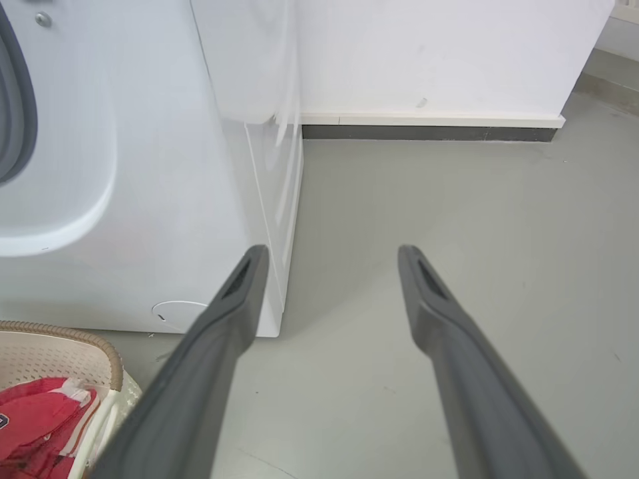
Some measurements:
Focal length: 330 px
Determine the distance from the point at (555, 32) to the point at (56, 122). [centimeters] Round it.
89 centimeters.
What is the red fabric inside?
In the basket
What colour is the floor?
The floor is grey.
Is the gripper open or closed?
The gripper is open.
